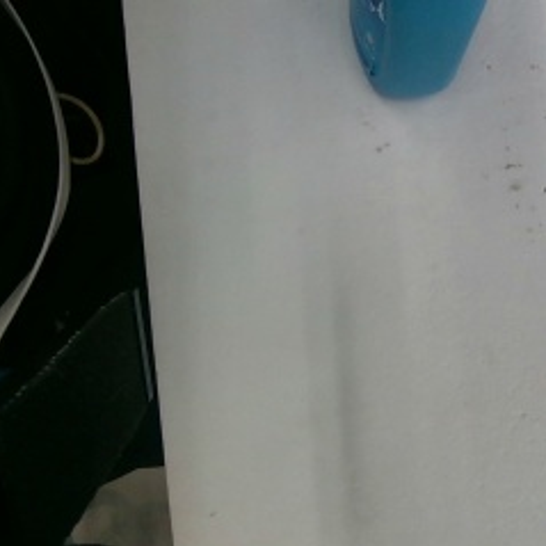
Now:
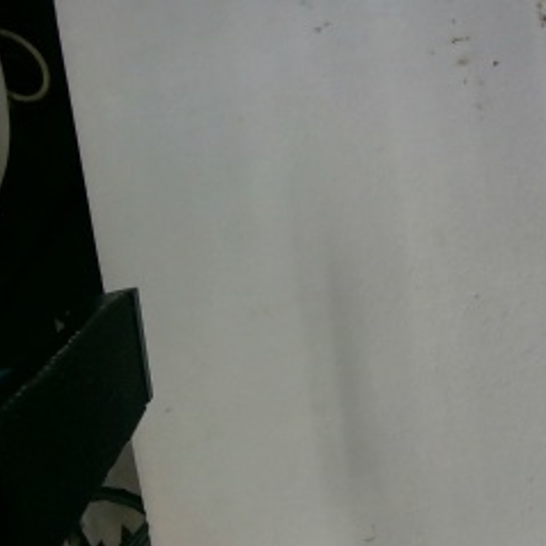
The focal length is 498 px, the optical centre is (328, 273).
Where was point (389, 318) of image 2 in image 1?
[437, 433]
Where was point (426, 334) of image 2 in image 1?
[472, 451]
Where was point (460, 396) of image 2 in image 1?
[505, 516]
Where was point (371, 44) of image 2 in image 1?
[428, 165]
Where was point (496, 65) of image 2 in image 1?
out of view
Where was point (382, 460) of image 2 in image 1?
out of view
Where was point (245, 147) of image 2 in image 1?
[304, 256]
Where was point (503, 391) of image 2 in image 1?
out of view
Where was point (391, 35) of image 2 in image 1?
[448, 158]
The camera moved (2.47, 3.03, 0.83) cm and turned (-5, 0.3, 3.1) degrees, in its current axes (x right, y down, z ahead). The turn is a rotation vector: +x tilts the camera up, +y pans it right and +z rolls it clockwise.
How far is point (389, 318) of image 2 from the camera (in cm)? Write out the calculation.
In image 1: (437, 433)
Lens distortion: small
With the camera's turn undone = (437, 433) rotated by (5, -0.3, -3.1) degrees = (439, 380)
Parallax in y = 380 - 318 = 62 px
Pixels from centre = 380 - 273 = 107 px
Depth = (focal length * move down - pixels from centre * move ahead) / parallax = (498 * 3.03 - 107 * 0.83) / 62 = (1508.94 - 88.81) / 62 = 1420.13 / 62 = 22.9 cm
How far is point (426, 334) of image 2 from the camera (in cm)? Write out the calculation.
In image 1: (472, 451)
Lens distortion: small
With the camera's turn undone = (472, 451) rotated by (5, -0.3, -3.1) degrees = (473, 395)
Parallax in y = 395 - 334 = 61 px
Pixels from centre = 395 - 273 = 122 px
Depth = (focal length * move down - pixels from centre * move ahead) / parallax = (498 * 3.03 - 122 * 0.83) / 61 = (1508.94 - 101.26) / 61 = 1407.68 / 61 = 23.1 cm
